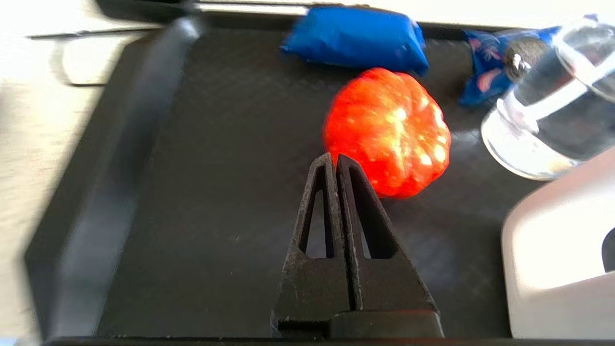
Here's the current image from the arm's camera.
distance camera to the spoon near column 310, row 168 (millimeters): can't see any spoon
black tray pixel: column 192, row 192
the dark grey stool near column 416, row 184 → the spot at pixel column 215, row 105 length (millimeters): no dark grey stool visible
